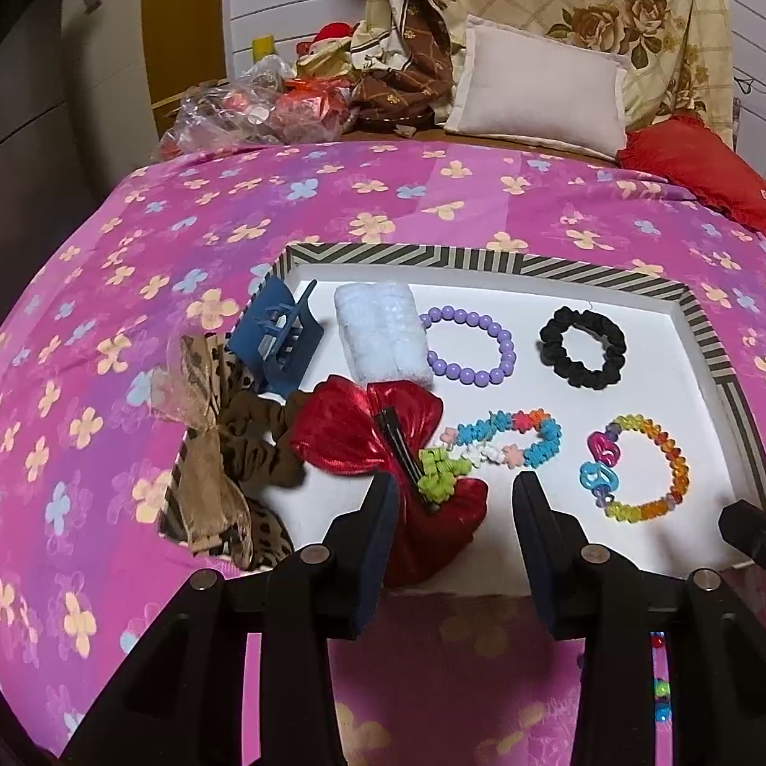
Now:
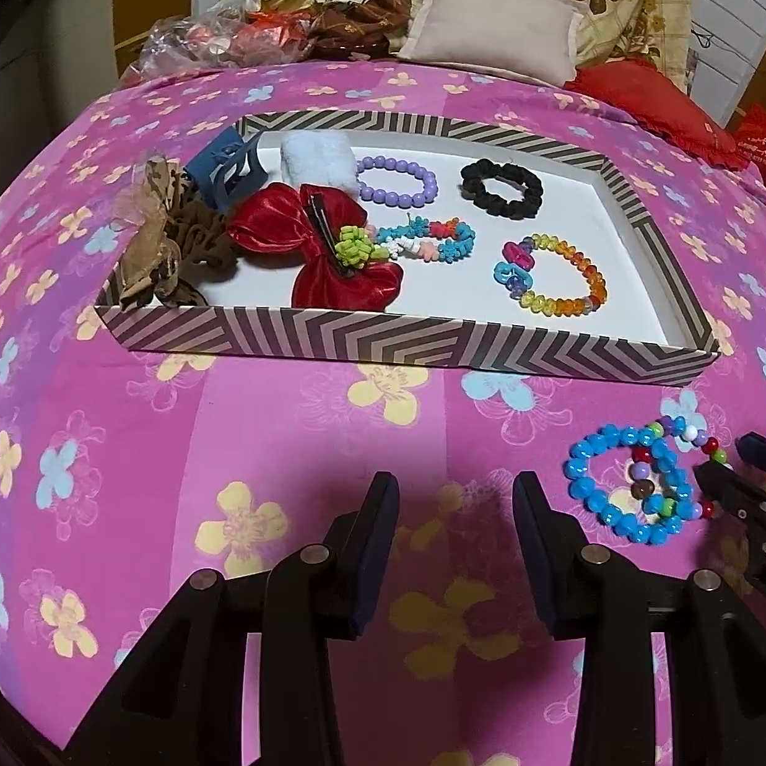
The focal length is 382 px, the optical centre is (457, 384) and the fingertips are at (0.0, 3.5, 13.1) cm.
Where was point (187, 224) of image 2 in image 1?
[242, 436]
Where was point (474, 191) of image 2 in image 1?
[554, 358]
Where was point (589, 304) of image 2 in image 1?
[672, 501]
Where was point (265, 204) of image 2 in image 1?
[330, 413]
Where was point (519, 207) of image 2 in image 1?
[603, 375]
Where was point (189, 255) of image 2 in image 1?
[250, 478]
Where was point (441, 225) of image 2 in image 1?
[524, 417]
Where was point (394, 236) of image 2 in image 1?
[475, 438]
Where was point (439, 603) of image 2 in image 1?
out of view
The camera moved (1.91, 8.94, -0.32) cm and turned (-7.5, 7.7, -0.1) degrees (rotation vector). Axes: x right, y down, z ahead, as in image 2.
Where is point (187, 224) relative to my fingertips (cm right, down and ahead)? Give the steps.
In image 1: (242, 436)
Lens distortion: too large to triangulate
Depth: about 15.0 cm
Right of the camera: about -14.2 cm
Down from the camera: about -8.4 cm
Offset = (right, down, depth) - fingertips = (-14.2, -8.4, 15.0) - (0.0, 3.5, 13.1) = (-14.2, -11.9, 1.9) cm
Between the fingers? no
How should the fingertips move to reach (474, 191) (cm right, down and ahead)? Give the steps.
In image 1: (554, 358)
Lens distortion: too large to triangulate
Depth: about 24.8 cm
Right of the camera: about 1.2 cm
Down from the camera: about -13.8 cm
Offset = (right, down, depth) - fingertips = (1.2, -13.8, 24.8) - (0.0, 3.5, 13.1) = (1.2, -17.3, 11.7) cm
Between the fingers? no
